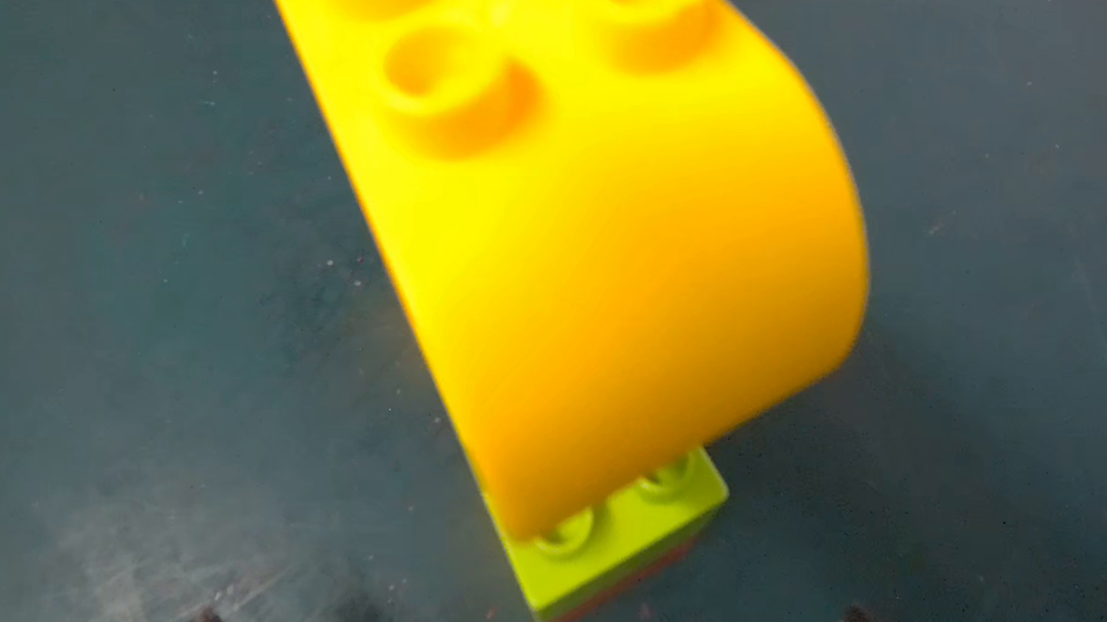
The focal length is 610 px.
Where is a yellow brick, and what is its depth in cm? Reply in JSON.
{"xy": [598, 167], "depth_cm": 5.4}
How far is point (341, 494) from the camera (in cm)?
13.1
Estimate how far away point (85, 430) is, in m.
0.140
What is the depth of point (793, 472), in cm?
13.0
